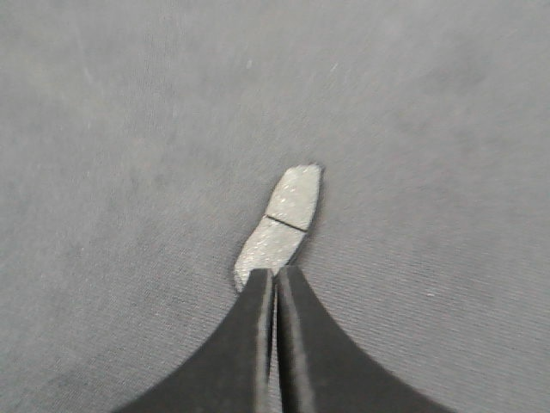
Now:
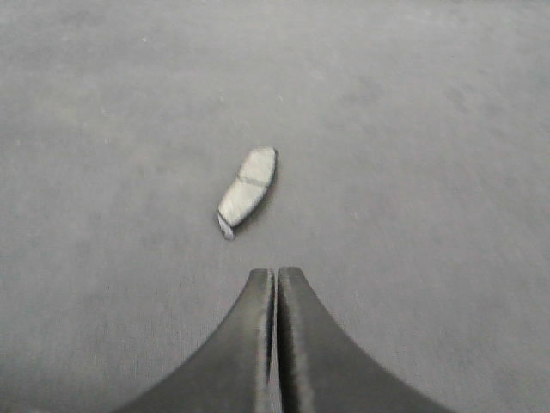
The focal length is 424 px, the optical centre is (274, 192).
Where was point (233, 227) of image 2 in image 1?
hidden
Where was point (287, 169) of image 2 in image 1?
[336, 198]
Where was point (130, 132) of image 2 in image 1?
[121, 114]
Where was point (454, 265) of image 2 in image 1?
out of view
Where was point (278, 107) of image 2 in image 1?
[329, 86]
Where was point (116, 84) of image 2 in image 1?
[105, 29]
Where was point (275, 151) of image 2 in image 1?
[320, 168]
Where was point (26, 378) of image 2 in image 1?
out of view
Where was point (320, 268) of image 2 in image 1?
hidden
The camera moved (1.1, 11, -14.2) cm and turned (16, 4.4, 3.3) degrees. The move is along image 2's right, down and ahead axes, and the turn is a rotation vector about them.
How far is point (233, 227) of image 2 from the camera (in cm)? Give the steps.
Same point in image 1: hidden, so can't triangulate
Estimated depth ≈ 39.9 cm
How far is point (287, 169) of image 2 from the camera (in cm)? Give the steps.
Same point in image 1: (336, 198)
Lens distortion: small
Without the rotation = (336, 198) rotated by (-16, -4.4, -3.3) degrees = (309, 317)
Disparity in y = 317 − 169 = 148 px
Pixels from centre = 317 − 192 = 125 px
Depth = (focal length × move down − pixels from centre × move ahead) ÷ disparity = (424 × 11 − 125 × (-14.2)) ÷ 148 = (4664 − (-1775)) ÷ 148 = 6439 ÷ 148 = 43.5 cm
